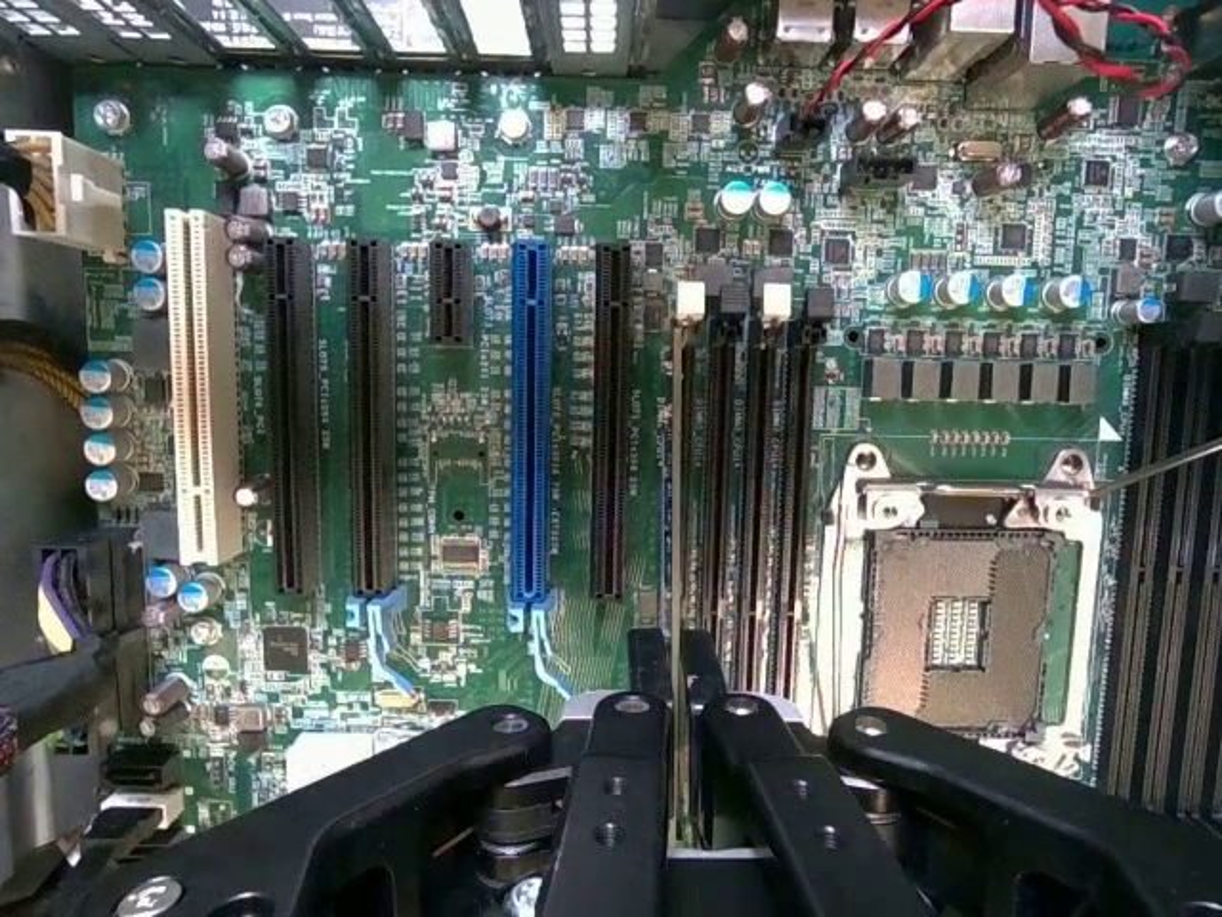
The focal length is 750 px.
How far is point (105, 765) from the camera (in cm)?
20.0
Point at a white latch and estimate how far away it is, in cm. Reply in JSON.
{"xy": [690, 298], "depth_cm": 17.6}
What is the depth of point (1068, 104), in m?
0.180
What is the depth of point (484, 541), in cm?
20.1
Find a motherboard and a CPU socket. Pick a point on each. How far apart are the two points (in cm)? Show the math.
Motherboard: pixel (459, 516), depth ≈ 19.9 cm
CPU socket: pixel (965, 621), depth ≈ 20.3 cm
Difference in the image plane ≈ 14.0 cm
Depth difference = 20.3 − 19.9 = 0.4 cm
Distance = √(difference in the image plane² + depth difference²) = √(14.0² + 0.4²) = 14.0 cm
